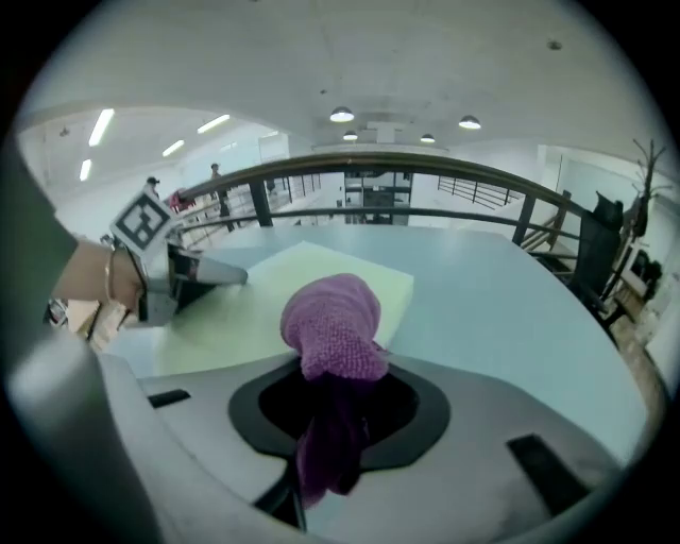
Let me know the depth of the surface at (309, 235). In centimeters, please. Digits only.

52.6

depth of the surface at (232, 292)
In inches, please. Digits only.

8.1

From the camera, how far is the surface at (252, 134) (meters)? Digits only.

3.587

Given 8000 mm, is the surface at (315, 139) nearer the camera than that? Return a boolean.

True

